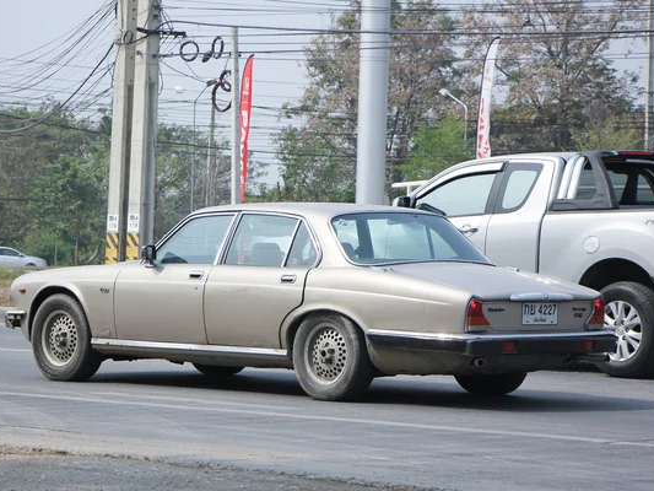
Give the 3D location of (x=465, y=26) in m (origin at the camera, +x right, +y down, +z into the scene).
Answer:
(6.48, -10.24, 60.62)

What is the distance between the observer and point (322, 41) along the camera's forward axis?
6775 centimetres

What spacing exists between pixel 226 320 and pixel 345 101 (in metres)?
56.4

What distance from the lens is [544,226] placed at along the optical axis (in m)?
12.4

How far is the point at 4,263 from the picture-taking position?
232 ft

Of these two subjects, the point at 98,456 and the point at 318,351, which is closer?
the point at 98,456

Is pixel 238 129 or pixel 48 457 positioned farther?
pixel 238 129

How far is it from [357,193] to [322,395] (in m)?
14.5

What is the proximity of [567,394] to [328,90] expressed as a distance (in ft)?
193

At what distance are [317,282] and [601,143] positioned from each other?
46.3 m

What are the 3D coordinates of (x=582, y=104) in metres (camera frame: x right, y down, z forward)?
(12.08, -6.65, 61.47)

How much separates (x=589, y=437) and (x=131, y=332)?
13.7 feet

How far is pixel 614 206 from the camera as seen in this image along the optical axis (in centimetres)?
1211

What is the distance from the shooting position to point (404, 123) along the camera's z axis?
67.2 m

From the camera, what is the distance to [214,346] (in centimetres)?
980

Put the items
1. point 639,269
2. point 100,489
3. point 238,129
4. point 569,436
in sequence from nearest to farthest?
point 100,489 < point 569,436 < point 639,269 < point 238,129

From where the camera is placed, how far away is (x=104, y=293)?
1049cm

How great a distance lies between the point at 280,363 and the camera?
9465 mm

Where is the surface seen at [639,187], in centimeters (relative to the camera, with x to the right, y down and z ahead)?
(311, -58, 1293)

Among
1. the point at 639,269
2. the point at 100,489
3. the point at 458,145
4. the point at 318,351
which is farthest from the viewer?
the point at 458,145

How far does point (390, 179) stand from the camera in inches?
2632

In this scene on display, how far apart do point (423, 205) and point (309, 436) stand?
620 centimetres
